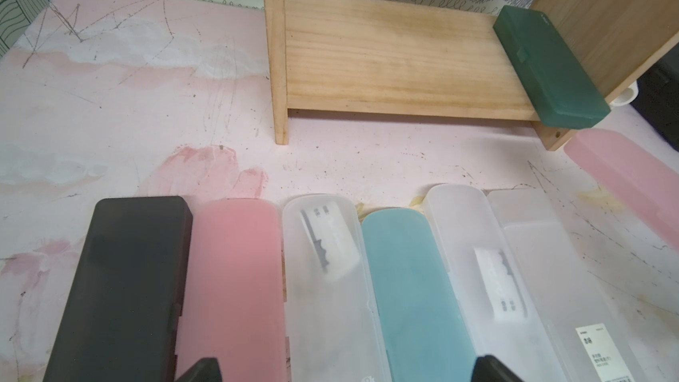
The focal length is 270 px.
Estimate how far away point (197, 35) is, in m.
0.387
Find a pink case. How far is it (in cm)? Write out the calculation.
Position in the image: (233, 315)
Edges: (177, 334), (285, 331)
Size in the image = √((285 − 177)² + (334 − 331)²) = 108 px
True size ≈ 7.8 cm
Distance from the camera = focal length × true size / size in the image = 270 × 7.8 / 108 = 19.5 cm
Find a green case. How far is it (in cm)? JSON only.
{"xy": [566, 98], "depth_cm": 30.2}
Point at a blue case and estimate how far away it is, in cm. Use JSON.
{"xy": [430, 351], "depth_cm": 22.4}
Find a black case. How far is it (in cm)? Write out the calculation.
Position in the image: (110, 370)
Edges: (61, 319), (174, 354)
Size in the image = √((174 − 61)² + (354 − 319)²) = 118 px
True size ≈ 8.1 cm
Distance from the camera = focal length × true size / size in the image = 270 × 8.1 / 118 = 18.5 cm
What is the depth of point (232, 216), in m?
0.249
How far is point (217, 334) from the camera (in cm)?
20.2
